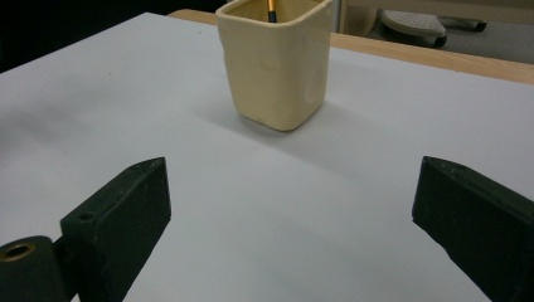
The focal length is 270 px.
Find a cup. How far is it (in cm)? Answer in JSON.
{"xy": [277, 53], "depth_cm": 20.9}
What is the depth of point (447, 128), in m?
0.26
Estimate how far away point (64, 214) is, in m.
0.23
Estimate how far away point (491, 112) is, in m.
0.27
